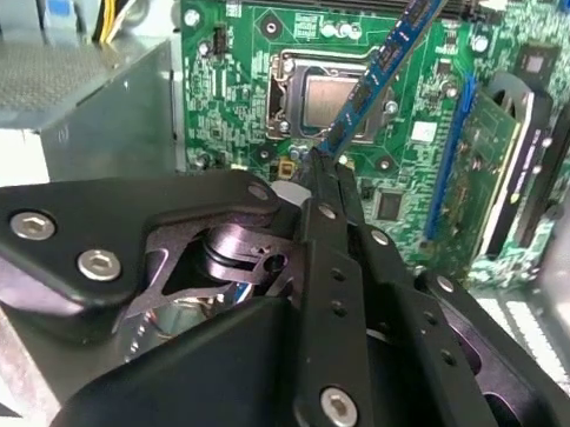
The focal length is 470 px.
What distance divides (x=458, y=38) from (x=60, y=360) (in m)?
0.25

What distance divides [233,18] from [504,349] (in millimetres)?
216

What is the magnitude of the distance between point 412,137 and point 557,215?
0.11 meters

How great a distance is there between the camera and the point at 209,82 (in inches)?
10.68

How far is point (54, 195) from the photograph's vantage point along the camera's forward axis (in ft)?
0.27

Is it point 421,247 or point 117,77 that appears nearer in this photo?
point 117,77

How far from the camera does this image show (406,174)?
0.29 m

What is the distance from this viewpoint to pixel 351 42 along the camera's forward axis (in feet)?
0.84

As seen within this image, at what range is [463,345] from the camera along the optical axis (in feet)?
0.36

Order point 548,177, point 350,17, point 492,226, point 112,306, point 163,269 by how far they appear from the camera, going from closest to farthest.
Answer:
point 112,306 → point 163,269 → point 492,226 → point 350,17 → point 548,177

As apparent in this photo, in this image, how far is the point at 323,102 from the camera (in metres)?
0.27

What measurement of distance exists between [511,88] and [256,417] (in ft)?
0.68

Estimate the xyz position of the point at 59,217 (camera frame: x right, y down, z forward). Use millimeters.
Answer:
(-38, 1, 79)

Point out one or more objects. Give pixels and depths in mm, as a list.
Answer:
- ram [391,55]: 181 mm
- processor socket [320,97]: 266 mm

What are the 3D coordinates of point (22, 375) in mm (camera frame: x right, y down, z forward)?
(-39, 24, 70)

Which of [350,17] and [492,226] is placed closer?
[492,226]

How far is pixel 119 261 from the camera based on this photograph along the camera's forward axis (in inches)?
3.02

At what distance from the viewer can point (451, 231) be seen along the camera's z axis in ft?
0.87
